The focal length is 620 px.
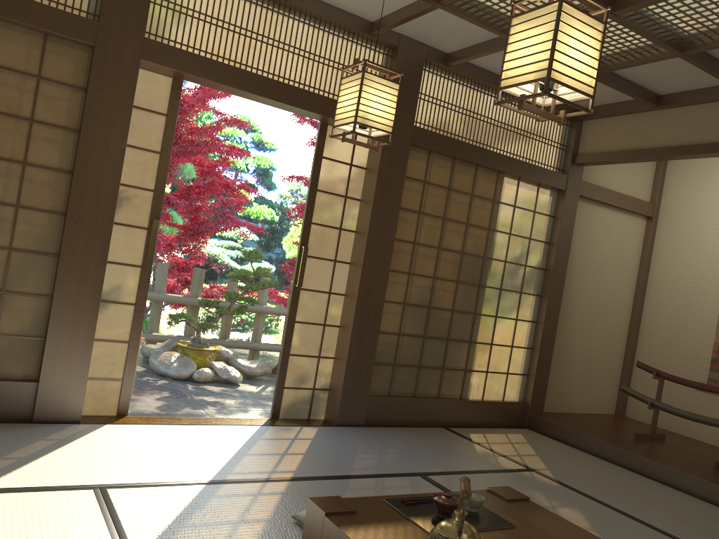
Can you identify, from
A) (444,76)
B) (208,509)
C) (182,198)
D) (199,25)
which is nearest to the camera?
(208,509)

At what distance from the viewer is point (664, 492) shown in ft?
14.3

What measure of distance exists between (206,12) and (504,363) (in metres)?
3.79

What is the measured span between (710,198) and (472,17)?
138 inches

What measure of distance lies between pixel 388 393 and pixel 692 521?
224 cm

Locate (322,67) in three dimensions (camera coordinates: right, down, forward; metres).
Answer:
(-0.26, -1.45, 4.47)

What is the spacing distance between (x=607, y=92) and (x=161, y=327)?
7.78 metres

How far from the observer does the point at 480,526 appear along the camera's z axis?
2.24m

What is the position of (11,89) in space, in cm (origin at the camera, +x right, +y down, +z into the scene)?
(-196, -101, 350)

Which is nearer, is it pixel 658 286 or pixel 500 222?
pixel 500 222

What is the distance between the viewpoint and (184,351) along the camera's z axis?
618cm

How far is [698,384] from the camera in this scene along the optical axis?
508 centimetres

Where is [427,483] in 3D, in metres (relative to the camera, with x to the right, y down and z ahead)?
(0.40, 1.27, 3.70)

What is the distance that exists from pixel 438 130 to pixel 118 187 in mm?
2549

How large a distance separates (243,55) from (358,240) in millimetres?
1558

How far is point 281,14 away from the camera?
428 cm

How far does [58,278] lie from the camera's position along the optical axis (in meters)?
3.63

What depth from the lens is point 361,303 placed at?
4.71 m

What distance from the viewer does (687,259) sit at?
243 inches

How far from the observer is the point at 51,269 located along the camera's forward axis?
3687mm

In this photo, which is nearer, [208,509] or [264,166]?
[208,509]

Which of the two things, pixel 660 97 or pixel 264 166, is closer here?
pixel 660 97

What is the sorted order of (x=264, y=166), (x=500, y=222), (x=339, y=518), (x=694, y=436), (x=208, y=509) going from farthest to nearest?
(x=264, y=166) → (x=694, y=436) → (x=500, y=222) → (x=208, y=509) → (x=339, y=518)
